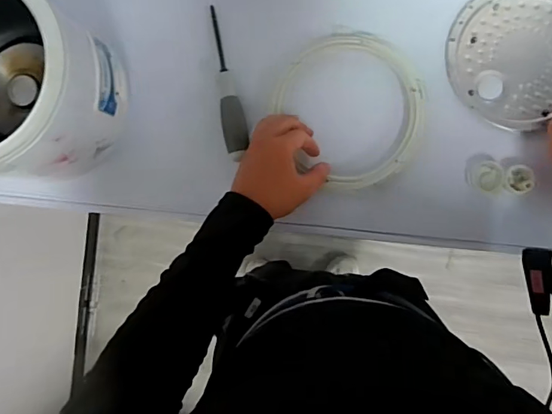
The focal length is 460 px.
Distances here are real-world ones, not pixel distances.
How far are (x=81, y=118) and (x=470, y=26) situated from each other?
0.485m

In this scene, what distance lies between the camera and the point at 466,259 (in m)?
1.487

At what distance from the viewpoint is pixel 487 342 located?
4.737ft

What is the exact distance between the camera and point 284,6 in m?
0.744

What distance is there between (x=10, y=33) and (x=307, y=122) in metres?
0.402

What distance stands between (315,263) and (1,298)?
95.8cm

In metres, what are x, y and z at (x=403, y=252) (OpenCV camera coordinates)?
(0.434, 0.153, 1.526)

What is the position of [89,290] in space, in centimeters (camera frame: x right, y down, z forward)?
(-67.5, 30.3, 167.8)

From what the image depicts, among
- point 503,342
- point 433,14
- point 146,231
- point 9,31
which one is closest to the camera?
point 9,31

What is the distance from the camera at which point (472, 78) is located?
57.9cm

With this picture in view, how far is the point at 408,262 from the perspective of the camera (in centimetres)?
153.5

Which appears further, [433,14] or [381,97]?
[433,14]

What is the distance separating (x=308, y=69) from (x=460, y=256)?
3.684 feet

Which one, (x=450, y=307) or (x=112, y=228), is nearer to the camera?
(x=450, y=307)

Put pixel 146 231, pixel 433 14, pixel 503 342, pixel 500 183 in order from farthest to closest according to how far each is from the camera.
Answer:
1. pixel 146 231
2. pixel 503 342
3. pixel 433 14
4. pixel 500 183

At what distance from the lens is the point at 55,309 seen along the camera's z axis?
1450mm

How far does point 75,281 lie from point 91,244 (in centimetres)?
16.9

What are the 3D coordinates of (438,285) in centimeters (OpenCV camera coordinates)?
(56.1, 27.1, 154.9)

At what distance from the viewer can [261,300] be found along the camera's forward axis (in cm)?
52.6

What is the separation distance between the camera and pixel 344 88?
1.928ft

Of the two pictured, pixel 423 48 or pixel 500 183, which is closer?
pixel 500 183

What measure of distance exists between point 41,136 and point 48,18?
0.375 ft

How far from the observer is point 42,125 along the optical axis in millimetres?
467
